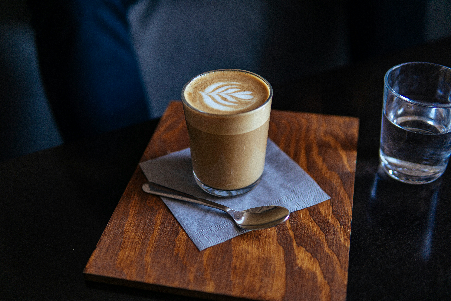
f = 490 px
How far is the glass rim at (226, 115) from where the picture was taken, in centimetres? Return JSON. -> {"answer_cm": 41.5}
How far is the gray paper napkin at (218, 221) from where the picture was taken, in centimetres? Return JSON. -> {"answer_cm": 44.7}
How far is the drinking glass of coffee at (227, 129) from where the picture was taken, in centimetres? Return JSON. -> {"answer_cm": 42.5}
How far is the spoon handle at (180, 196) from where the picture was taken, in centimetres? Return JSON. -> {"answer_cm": 46.9}
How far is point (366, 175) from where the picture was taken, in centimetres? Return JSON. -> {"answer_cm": 50.9}
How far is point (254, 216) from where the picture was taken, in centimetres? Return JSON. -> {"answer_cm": 44.4}
